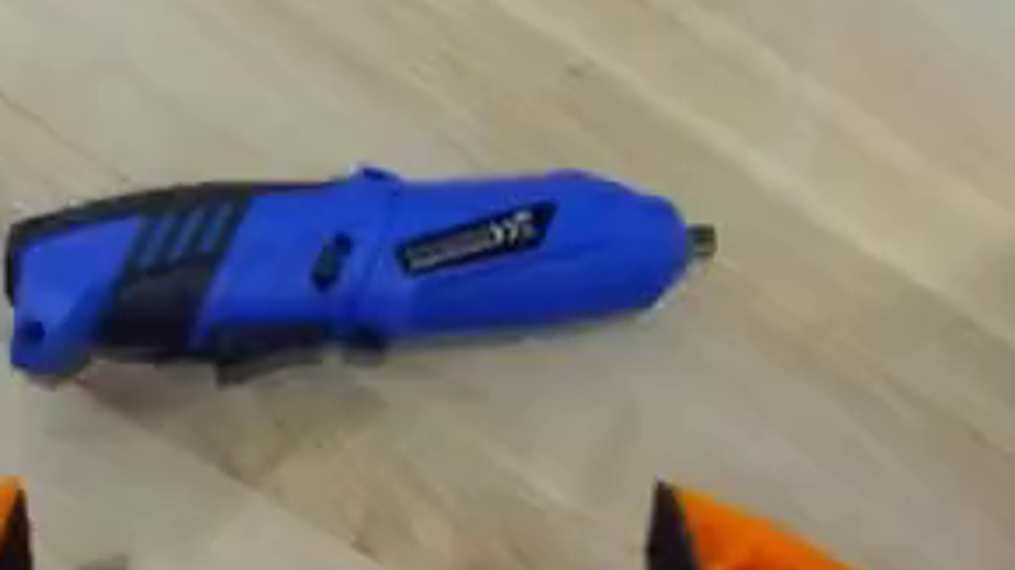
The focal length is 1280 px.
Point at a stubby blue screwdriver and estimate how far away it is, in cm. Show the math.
Pixel: (232, 278)
Opposite edges: (352, 177), (367, 348)
Size in the image = sqrt((367 - 352)^2 + (348 - 177)^2) = 172 px
Physical size: about 4.9 cm
Distance = focal length * physical size / size in the image = 1280 * 4.9 / 172 = 36.5 cm
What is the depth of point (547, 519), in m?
0.41
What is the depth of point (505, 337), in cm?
41.2
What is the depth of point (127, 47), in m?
0.40
